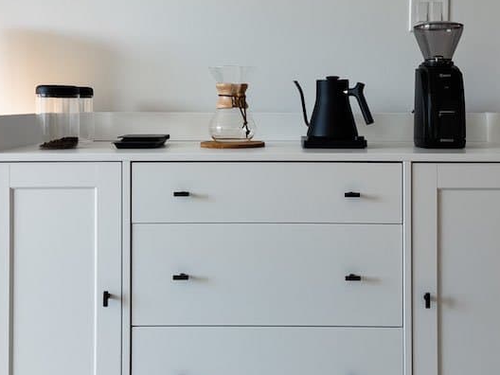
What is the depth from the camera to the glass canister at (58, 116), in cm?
211.5
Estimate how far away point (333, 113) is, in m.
1.987
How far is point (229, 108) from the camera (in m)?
2.039
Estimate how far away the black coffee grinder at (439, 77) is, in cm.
198.3
